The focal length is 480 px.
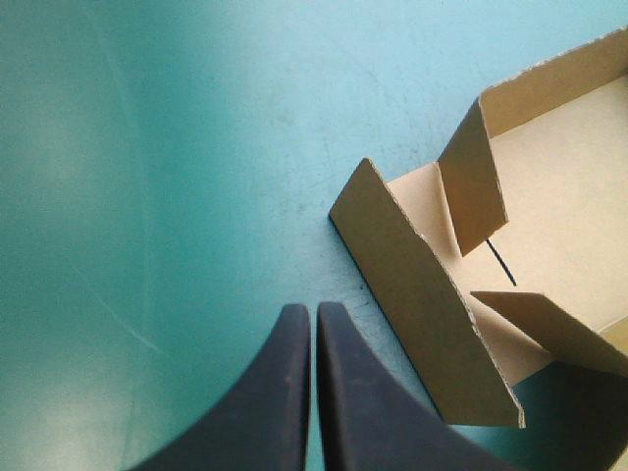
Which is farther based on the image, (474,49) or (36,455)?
(474,49)

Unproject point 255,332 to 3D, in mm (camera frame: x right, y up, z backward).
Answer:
(-41, -91, -364)

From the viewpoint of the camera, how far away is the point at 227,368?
355mm

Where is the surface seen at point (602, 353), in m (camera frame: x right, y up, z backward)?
(0.180, -0.087, -0.301)

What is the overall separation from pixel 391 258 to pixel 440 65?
215 millimetres

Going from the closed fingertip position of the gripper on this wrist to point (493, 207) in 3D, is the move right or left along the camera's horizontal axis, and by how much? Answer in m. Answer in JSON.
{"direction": "right", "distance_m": 0.124}

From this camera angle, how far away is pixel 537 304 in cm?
30.3

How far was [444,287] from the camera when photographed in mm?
285

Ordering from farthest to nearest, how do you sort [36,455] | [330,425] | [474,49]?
[474,49] > [36,455] > [330,425]

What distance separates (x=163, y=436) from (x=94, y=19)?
359 millimetres

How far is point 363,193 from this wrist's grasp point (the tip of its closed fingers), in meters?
0.217

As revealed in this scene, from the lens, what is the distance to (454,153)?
0.377 m

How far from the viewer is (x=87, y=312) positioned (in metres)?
0.362

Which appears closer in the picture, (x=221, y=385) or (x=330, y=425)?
(x=330, y=425)

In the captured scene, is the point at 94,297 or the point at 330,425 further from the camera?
the point at 94,297

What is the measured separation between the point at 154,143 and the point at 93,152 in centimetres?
4.9

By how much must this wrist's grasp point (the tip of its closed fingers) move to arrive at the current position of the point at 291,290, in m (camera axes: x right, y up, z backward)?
(-0.016, -0.030, -0.255)

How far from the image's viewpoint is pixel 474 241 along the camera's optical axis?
0.367 meters

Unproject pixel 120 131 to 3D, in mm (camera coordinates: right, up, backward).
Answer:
(-159, 67, -410)

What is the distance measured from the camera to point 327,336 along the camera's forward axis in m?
0.098

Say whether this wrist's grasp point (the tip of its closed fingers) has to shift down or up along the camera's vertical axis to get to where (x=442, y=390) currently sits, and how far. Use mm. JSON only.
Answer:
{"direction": "down", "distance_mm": 92}

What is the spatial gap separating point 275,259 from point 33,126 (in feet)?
0.757

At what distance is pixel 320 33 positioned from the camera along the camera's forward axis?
45.2 centimetres

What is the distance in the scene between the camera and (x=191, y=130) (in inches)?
16.28

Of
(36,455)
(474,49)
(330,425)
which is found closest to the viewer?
(330,425)

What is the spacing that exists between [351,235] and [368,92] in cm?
14.2
